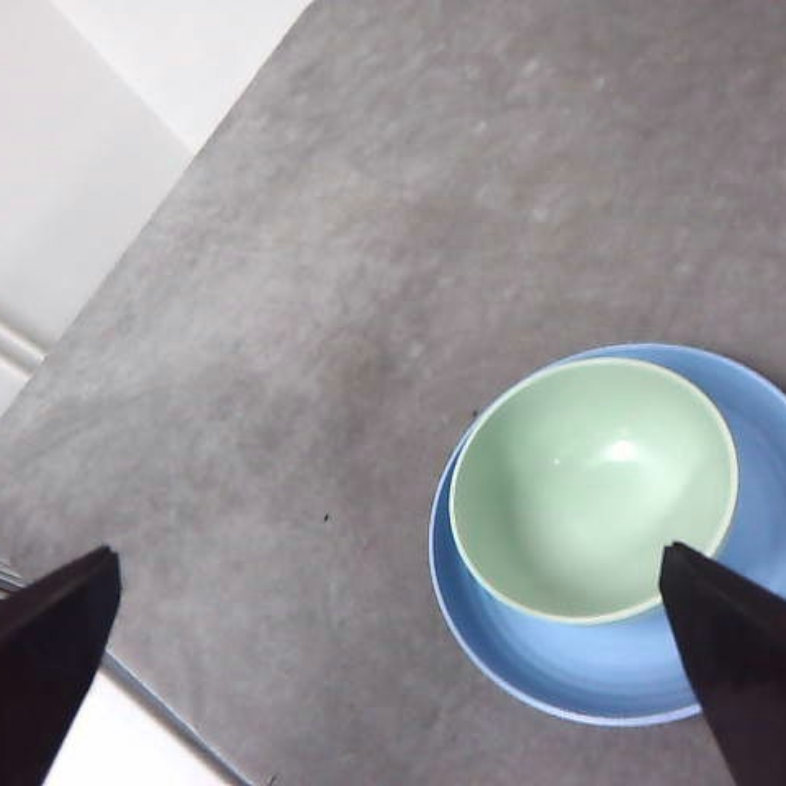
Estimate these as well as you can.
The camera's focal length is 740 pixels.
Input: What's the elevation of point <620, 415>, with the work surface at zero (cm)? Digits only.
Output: 2.2
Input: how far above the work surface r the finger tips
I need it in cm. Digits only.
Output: 26.7
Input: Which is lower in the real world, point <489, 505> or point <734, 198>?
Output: point <734, 198>
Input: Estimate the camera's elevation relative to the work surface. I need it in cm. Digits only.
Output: 37.0
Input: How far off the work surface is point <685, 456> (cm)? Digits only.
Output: 1.7
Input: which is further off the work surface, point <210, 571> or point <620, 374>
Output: point <620, 374>
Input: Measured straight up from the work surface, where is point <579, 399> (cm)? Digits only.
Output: 3.5
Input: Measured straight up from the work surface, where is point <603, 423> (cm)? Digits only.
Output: 1.8
